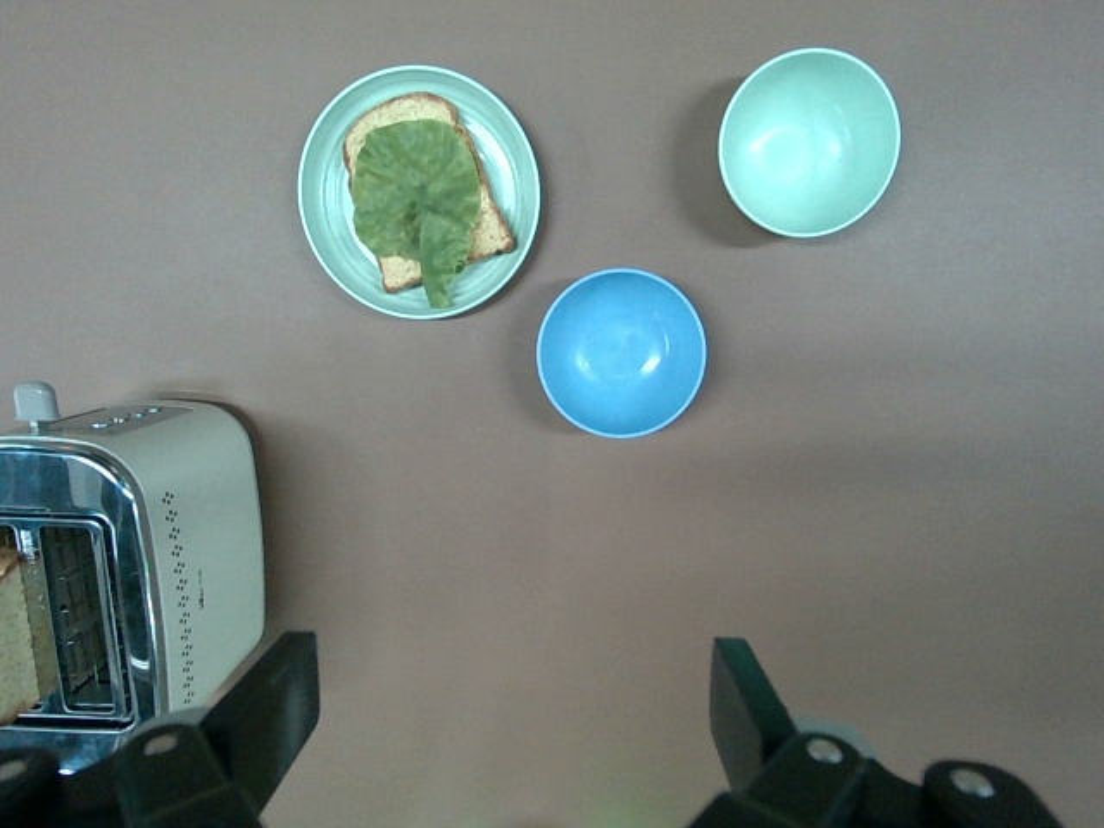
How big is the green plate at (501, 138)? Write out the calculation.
Real span ≈ 19.9 cm
Opposite edges: (420, 66), (420, 318)
Span in the image = 318 - 66 = 252 px
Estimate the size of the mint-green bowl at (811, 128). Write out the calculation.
Real span ≈ 13.5 cm
Opposite edges: (809, 49), (809, 235)
Span in the image = 235 - 49 = 186 px
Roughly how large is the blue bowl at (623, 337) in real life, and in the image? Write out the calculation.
Real span ≈ 13.5 cm
Opposite edges: (537, 353), (706, 353)
Span in the image = 706 - 537 = 169 px
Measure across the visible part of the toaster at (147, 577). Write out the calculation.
Real span ≈ 17.1 cm
Opposite edges: (40, 577), (263, 577)
Span in the image = 263 - 40 = 223 px
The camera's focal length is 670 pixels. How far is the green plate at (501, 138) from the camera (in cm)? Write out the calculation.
Depth = focal length * real span / span in the image = 670 * 19.9 / 252 = 52.9 cm
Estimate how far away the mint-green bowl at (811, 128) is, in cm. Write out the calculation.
Depth = focal length * real span / span in the image = 670 * 13.5 / 186 = 48.6 cm
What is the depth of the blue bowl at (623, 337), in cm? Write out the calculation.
Depth = focal length * real span / span in the image = 670 * 13.5 / 169 = 53.5 cm
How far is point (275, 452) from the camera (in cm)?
61.5
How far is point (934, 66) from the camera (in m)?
0.534
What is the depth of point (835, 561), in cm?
61.9
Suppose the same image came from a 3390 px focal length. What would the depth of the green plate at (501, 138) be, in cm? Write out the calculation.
Depth = focal length * real span / span in the image = 3390 * 19.9 / 252 = 267.7 cm
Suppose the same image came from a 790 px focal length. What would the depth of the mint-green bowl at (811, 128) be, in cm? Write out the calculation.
Depth = focal length * real span / span in the image = 790 * 13.5 / 186 = 57.3 cm
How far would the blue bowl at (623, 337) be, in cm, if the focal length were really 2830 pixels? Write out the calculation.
Depth = focal length * real span / span in the image = 2830 * 13.5 / 169 = 226.1 cm
